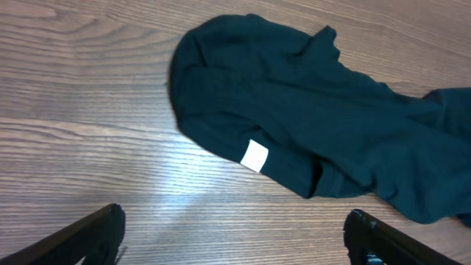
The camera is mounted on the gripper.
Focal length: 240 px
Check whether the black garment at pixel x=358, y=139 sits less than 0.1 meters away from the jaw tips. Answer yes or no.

No.

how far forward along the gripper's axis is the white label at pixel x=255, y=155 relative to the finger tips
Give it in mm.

185

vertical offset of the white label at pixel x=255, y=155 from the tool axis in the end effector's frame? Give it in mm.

down by 84

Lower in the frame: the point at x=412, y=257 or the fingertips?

The point at x=412, y=257.

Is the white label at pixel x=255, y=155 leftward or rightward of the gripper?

right

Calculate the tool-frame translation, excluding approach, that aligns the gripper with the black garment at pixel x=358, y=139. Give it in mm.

right by 180; down by 90

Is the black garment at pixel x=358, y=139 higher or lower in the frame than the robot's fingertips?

Higher.

